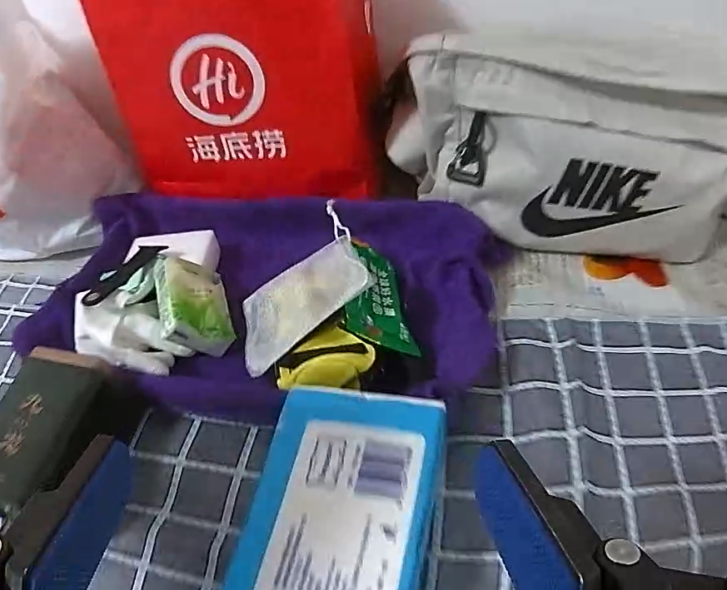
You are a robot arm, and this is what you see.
Measure how much further back the grey Nike pouch at (585, 141) is relative to the blue box at (336, 532).
(A) 5.6 in
(B) 11.3 in
A
Estimate the distance from the camera to the spot at (347, 395).
(A) 10.9 in
(B) 7.5 in
A
What distance is the spot at (649, 52) from the camera at?
(A) 14.9 in
(B) 65.4 in
(C) 136.9 in
(D) 31.3 in
A
How far is the spot at (568, 515) from me, looking through this camera?
(A) 5.5 in
(B) 3.3 in
B
